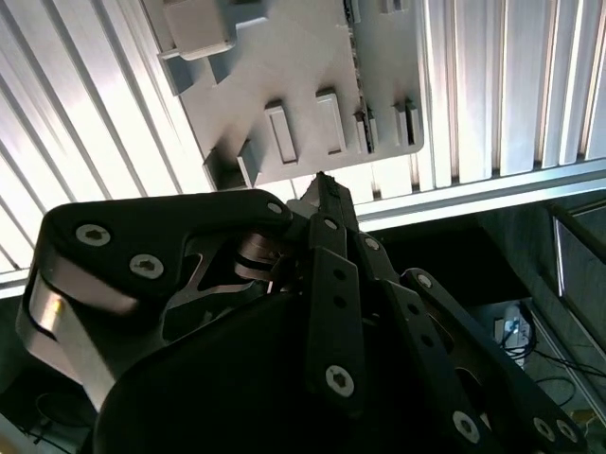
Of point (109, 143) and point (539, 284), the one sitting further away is point (539, 284).
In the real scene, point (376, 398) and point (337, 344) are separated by 1.4 centimetres, point to point.
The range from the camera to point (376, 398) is 7.6 centimetres.
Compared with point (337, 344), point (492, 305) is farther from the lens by 96.5 centimetres.
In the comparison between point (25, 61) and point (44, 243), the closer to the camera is point (44, 243).
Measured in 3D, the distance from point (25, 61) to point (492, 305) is 112.0 centimetres.
